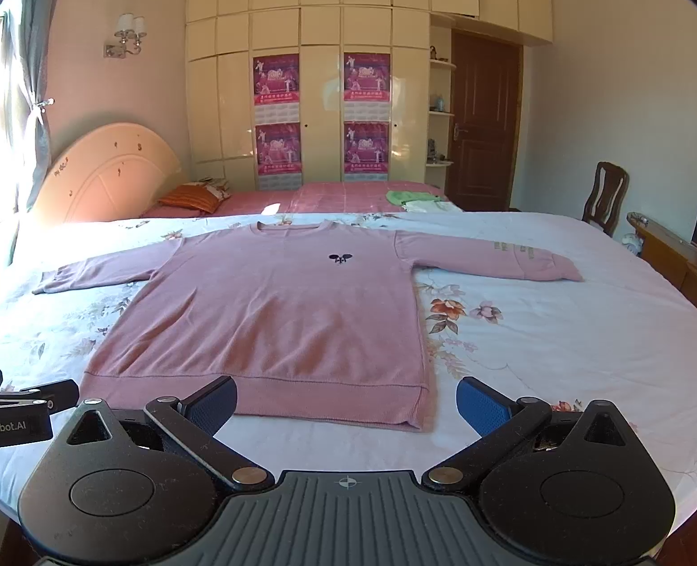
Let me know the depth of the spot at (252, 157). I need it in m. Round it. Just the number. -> 2.6
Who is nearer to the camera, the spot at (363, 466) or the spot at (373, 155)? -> spot at (363, 466)
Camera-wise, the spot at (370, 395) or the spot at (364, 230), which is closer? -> spot at (370, 395)
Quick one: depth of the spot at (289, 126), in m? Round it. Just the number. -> 2.5
